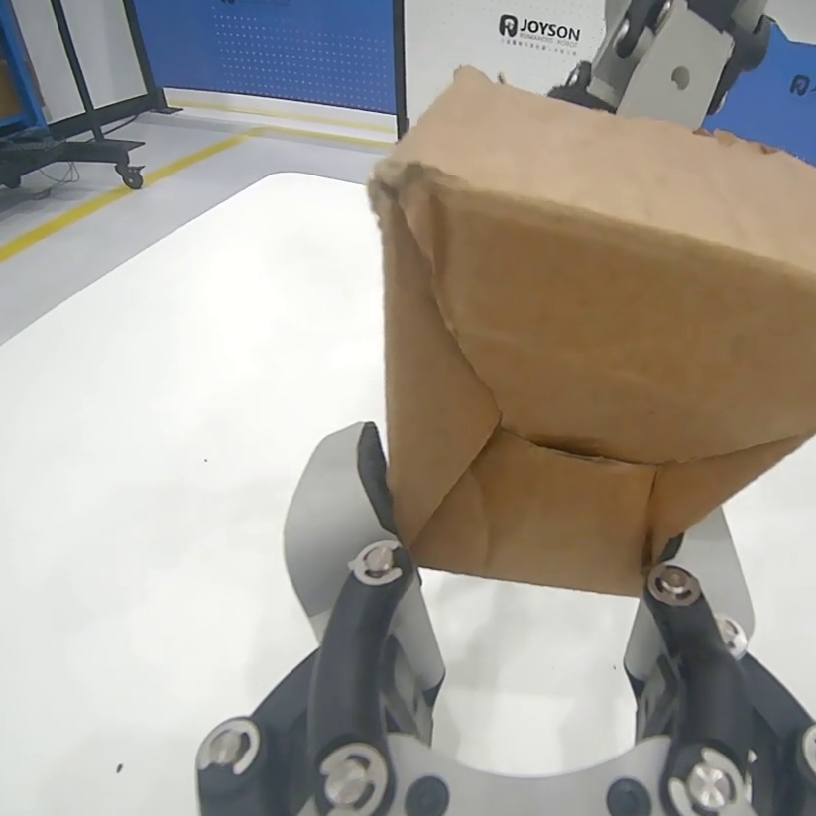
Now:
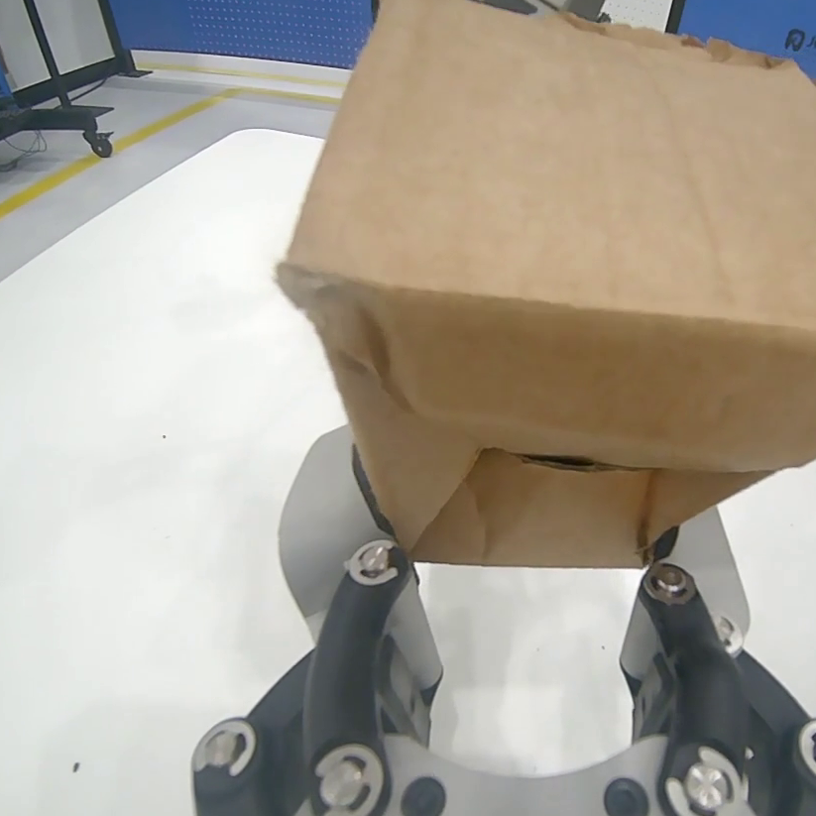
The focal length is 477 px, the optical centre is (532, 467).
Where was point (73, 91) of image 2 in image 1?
[106, 125]
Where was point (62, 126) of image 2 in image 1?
[95, 158]
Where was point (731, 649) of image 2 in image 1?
[735, 652]
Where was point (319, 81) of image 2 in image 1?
[345, 123]
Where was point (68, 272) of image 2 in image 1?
[116, 303]
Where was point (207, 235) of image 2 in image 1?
[246, 272]
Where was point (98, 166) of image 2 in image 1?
[129, 197]
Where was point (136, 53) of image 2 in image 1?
[168, 90]
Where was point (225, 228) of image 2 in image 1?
[262, 266]
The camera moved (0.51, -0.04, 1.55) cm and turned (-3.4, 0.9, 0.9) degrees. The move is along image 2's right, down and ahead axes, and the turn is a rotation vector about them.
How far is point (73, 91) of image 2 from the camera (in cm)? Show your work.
Match in image 1: (106, 125)
Lens distortion: too large to triangulate
Depth ≈ 217.3 cm
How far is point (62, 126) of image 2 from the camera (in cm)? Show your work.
Match in image 1: (95, 158)
Lens distortion: too large to triangulate
Depth ≈ 164.8 cm
